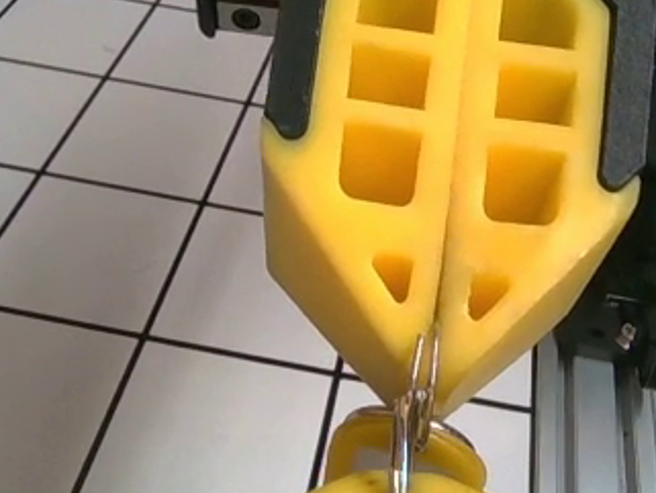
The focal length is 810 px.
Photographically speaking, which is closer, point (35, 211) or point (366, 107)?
point (366, 107)

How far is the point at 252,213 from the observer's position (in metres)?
0.48

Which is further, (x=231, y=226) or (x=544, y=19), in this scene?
(x=231, y=226)

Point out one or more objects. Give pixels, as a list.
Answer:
- keyring (424,387)

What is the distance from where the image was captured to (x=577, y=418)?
399mm

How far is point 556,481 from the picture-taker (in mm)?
377

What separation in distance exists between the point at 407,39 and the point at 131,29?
1.751 feet

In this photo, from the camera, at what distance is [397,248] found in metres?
0.10

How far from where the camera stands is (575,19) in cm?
10.9

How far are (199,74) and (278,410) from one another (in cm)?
27.3

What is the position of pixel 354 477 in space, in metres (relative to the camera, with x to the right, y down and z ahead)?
(0.003, 0.025, 0.088)

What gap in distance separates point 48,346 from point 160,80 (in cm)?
22.5

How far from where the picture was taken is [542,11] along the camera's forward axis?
0.11 m

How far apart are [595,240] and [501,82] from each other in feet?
0.08

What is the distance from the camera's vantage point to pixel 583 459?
15.14 inches

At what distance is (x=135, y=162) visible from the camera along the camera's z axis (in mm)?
504

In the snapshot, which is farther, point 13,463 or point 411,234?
point 13,463

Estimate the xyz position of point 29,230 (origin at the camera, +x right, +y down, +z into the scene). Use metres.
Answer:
(-0.166, -0.010, 0.461)
